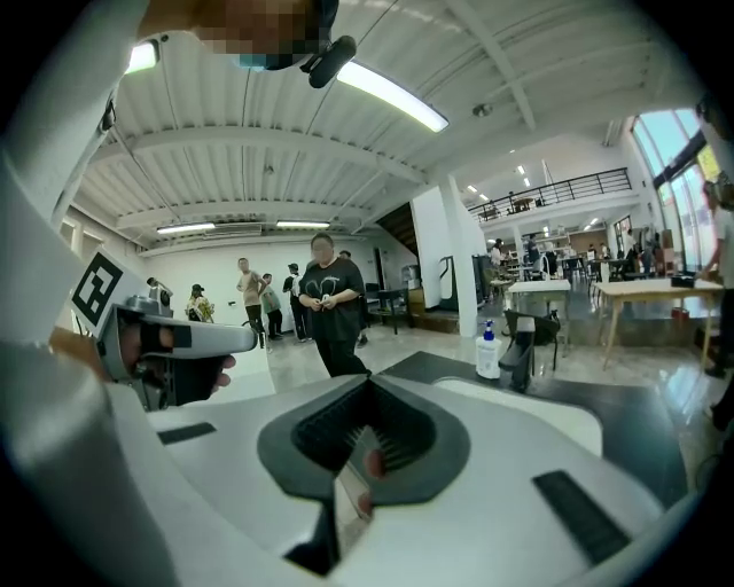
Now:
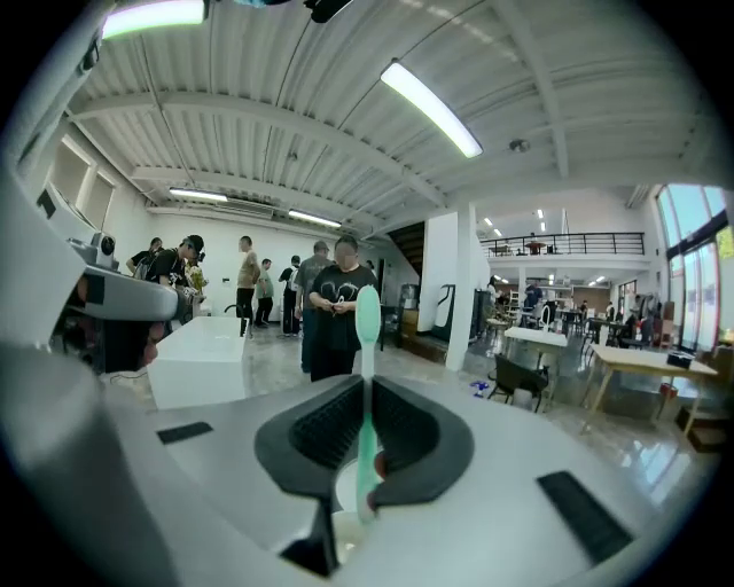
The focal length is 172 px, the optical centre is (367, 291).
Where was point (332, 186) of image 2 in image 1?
[312, 189]
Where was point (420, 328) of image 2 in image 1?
[428, 304]
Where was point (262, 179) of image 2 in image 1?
[243, 198]
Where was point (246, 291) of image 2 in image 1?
[254, 309]
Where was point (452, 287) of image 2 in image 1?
[450, 258]
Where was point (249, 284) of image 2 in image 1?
[255, 301]
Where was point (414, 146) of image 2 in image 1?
[383, 132]
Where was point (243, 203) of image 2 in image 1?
[231, 226]
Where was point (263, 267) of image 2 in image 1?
[265, 282]
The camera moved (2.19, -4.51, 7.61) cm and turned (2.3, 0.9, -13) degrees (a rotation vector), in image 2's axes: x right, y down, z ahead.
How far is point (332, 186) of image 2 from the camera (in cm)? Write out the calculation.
In image 1: (312, 189)
Lens distortion: too large to triangulate
Depth by eye ≈ 263.5 cm
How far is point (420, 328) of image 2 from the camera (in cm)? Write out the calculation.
In image 1: (428, 304)
Lens distortion: small
Without the rotation = (428, 304) rotated by (-2.3, -0.9, 13) degrees = (420, 324)
Shift in y = 324 − 328 = -4 px, too small to triangulate
Depth by eye ≈ 300.9 cm
